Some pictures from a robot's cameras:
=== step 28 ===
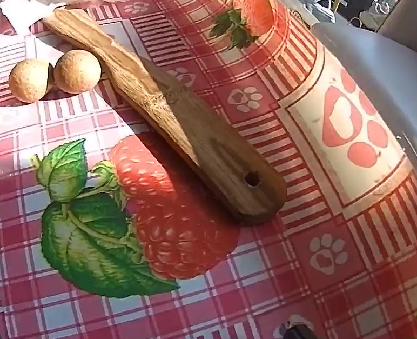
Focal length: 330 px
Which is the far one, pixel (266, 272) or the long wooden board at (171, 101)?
long wooden board at (171, 101)
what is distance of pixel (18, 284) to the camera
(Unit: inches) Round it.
4
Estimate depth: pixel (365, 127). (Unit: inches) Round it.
6
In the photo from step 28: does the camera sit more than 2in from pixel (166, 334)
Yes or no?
yes
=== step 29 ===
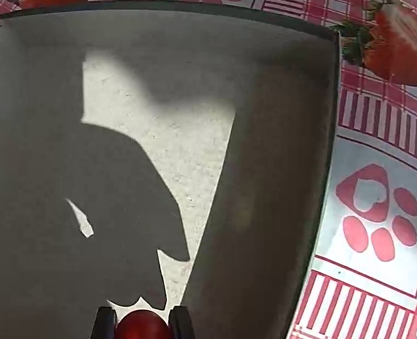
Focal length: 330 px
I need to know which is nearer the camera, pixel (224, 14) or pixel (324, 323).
pixel (324, 323)
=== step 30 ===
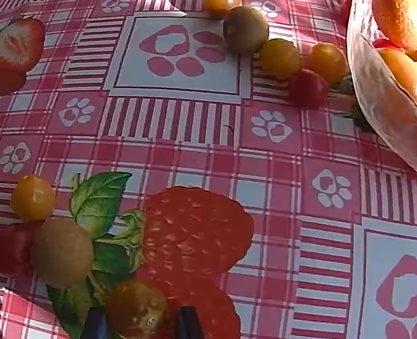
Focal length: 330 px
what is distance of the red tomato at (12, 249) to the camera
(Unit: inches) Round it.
5
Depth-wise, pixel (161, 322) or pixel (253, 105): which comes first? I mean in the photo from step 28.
pixel (161, 322)
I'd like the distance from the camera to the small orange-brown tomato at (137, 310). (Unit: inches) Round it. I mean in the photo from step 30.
4
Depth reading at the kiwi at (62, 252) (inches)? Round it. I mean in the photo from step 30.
4
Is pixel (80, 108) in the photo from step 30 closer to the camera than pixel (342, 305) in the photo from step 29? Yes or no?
no
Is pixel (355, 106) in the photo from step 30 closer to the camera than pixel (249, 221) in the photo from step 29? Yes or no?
no
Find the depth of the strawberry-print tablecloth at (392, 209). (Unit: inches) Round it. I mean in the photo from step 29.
6
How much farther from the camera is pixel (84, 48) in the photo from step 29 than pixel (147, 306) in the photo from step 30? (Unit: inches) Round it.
3
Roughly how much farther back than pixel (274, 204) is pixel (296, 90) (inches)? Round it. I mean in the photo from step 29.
1
